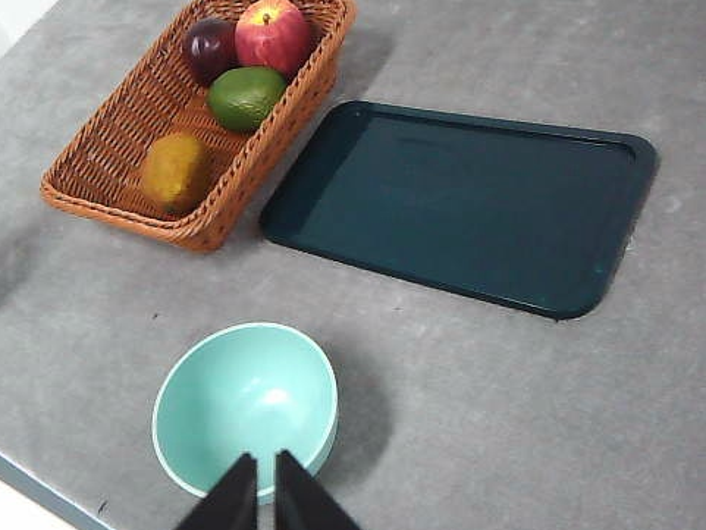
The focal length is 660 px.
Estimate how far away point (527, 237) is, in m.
0.465
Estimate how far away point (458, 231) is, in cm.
48.6
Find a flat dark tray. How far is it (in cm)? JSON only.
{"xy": [457, 198], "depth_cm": 50.3}
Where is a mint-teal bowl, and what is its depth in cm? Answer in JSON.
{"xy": [244, 404], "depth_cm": 45.9}
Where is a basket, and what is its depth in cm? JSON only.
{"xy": [121, 126], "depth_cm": 63.0}
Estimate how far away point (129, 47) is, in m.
0.782
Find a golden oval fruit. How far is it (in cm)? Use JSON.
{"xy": [175, 172], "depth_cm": 54.7}
